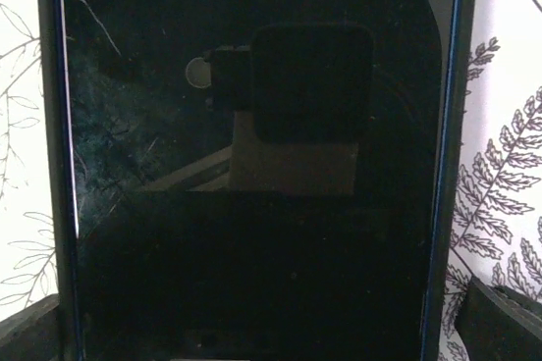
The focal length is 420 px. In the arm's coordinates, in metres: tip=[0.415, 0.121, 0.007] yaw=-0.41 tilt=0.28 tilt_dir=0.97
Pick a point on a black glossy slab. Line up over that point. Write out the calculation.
Black glossy slab: at (246, 122)
Going straight down, the gripper lands at: (280, 314)
Offset right in the image ≈ -0.006 m
Offset up in the image ≈ 0.044 m
Image right, in the arm's axes = (cos(yaw), sin(yaw)) = (cos(-0.41), sin(-0.41)) = (0.917, -0.399)
Image up, in the arm's axes = (-sin(yaw), cos(yaw)) = (0.399, 0.917)
Move = offset right · image right + offset up · image up = -0.006 · (0.917, -0.399) + 0.044 · (0.399, 0.917) = (0.012, 0.043) m
Goal = tip + move = (0.415, 0.121) + (0.012, 0.043) = (0.427, 0.164) m
Length of the move = √(0.012² + 0.043²) = 0.045 m
Already lined up (within 0.02 m)? 0.045 ≥ 0.02, so no
